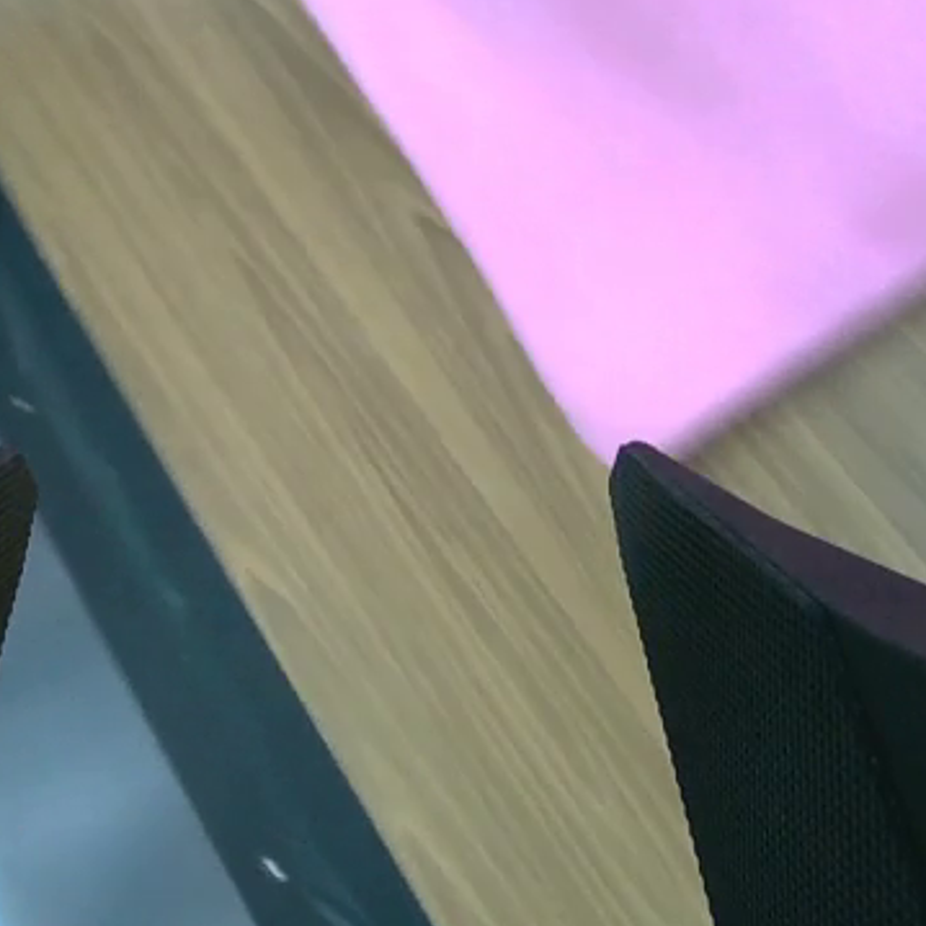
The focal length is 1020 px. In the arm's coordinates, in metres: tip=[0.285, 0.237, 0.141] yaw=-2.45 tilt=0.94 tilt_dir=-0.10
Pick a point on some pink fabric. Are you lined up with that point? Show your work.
Pink fabric: pixel (736, 14)
Where the gripper would land if lowered vertically: (707, 314)
Gap right in the picture ≈ 0.002 m
Gap up in the picture ≈ 0.067 m
Picture right, in the arm's axes = (cos(yaw), sin(yaw)) = (cos(-2.45), sin(-2.45)) = (-0.770, -0.638)
Picture up, in the arm's axes = (-sin(yaw), cos(yaw)) = (0.638, -0.770)
Move = gap right * picture right + gap up * picture up = 0.002 * (-0.770, -0.638) + 0.067 * (0.638, -0.770) = (0.041, -0.053) m
Target = tip + move = (0.285, 0.237) + (0.041, -0.053) = (0.326, 0.184) m
Distance to move = sqrt(0.041^2 + (-0.053)^2) = 0.067 m
Lined up (within 0.02 m)? 0.067 >= 0.02, so no
